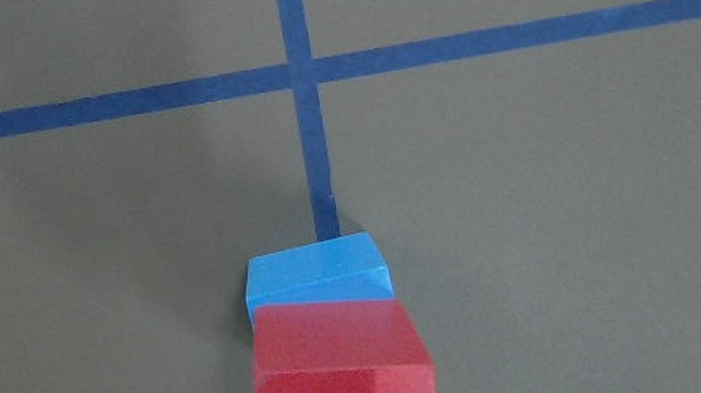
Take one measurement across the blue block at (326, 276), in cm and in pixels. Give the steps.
Real size ≈ 5.0 cm
Opposite edges: (246, 295), (386, 262)
Apparent size = √((386 - 246)² + (295 - 262)²) = 144 px
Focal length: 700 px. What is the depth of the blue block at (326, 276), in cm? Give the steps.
Distance from the camera = focal length · real size / apparent size = 700 · 5.0 / 144 = 24.3 cm
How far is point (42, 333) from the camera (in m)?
0.283
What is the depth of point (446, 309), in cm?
29.1
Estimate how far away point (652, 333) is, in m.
0.297
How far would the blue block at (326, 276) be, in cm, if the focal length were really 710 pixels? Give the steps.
Distance from the camera = focal length · real size / apparent size = 710 · 5.0 / 144 = 24.7 cm
